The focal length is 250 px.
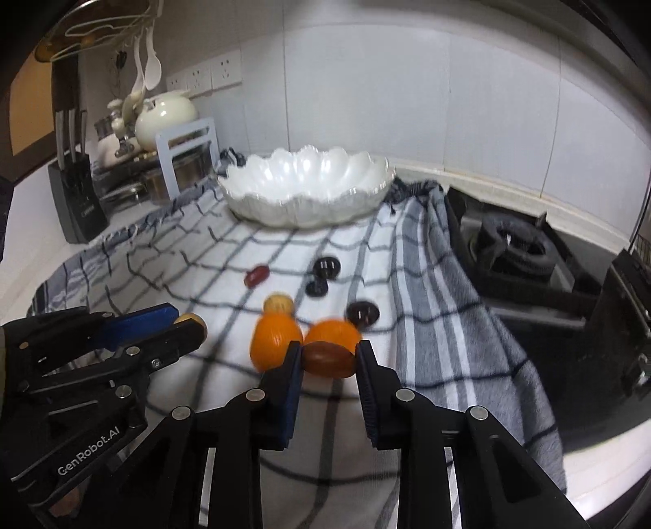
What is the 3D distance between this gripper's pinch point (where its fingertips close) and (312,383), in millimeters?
63

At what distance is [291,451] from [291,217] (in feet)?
0.819

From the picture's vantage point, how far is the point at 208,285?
0.259m

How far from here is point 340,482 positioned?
0.384 feet

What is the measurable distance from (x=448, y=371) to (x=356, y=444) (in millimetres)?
86

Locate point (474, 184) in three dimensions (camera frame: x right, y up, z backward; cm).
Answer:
(30.0, 19.8, -43.0)

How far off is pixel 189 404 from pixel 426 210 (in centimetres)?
40.3

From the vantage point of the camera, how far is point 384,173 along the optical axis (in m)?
0.390

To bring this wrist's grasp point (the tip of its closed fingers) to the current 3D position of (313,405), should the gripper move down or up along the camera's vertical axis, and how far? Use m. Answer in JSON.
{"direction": "down", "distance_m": 0.053}

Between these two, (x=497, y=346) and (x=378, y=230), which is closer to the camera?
(x=497, y=346)

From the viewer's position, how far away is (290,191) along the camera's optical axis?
0.438 meters

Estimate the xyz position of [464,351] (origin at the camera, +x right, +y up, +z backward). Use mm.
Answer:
(107, -57, -172)

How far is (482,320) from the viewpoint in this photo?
17.4cm

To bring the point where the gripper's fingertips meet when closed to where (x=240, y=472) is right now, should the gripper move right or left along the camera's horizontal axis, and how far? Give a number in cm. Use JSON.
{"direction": "left", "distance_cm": 2.1}

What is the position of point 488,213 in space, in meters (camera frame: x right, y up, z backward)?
(0.225, 0.094, -0.295)

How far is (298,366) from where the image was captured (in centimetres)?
9.6

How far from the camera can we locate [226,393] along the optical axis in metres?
0.166

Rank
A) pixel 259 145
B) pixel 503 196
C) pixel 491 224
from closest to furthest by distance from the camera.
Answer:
pixel 491 224
pixel 503 196
pixel 259 145

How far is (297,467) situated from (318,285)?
16.4cm

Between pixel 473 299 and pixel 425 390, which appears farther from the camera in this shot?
pixel 473 299

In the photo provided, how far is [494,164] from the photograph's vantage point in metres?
0.399

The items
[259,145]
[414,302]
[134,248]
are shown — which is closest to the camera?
[414,302]

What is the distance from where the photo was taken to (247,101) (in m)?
0.440

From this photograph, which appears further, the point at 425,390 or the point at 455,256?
the point at 455,256

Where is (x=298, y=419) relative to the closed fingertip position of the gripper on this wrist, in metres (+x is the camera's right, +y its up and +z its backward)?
(-0.023, -0.060, -0.024)

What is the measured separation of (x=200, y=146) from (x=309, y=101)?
0.263 metres

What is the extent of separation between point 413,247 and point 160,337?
0.272 m
